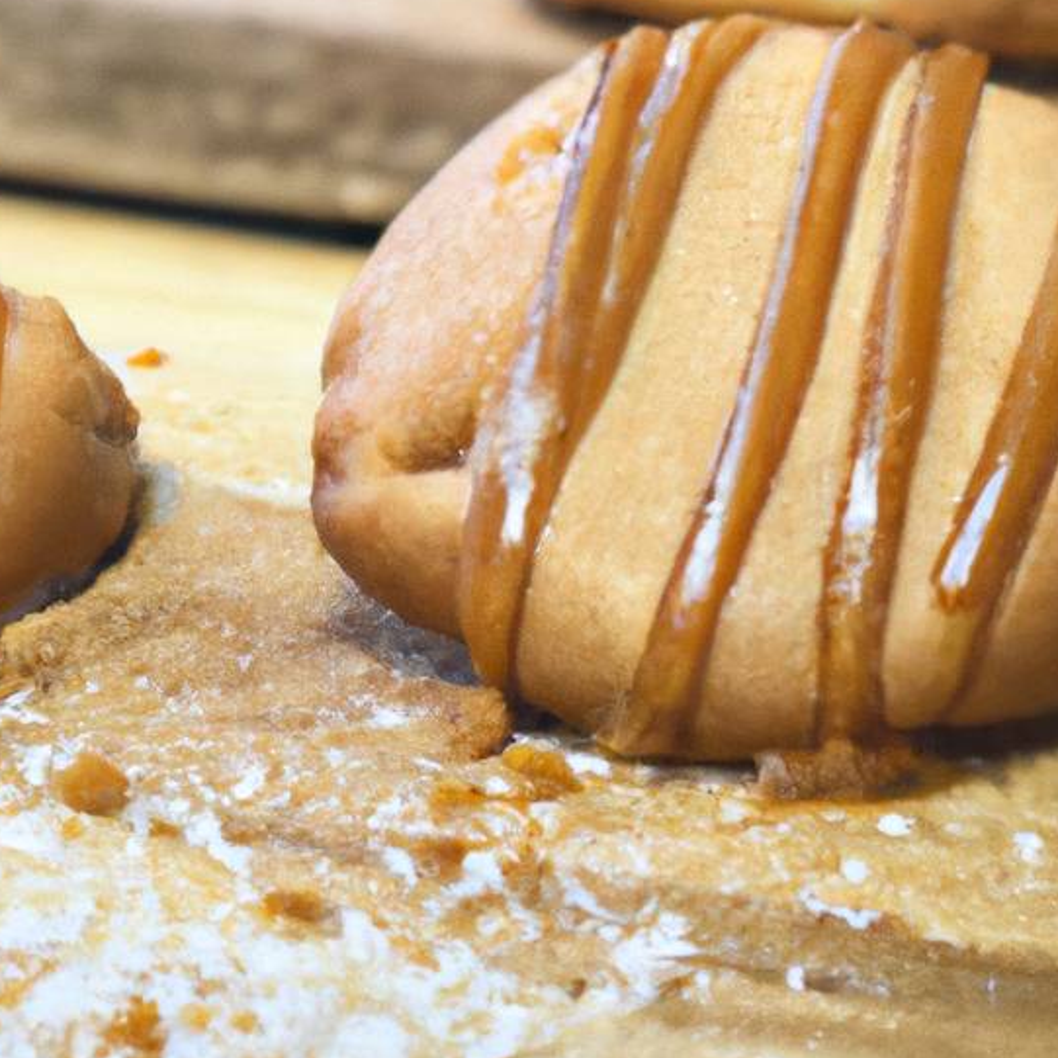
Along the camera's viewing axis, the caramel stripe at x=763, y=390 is 0.273 m out.
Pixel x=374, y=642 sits 0.290 m from the camera.
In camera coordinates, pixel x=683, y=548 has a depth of 0.271 m.
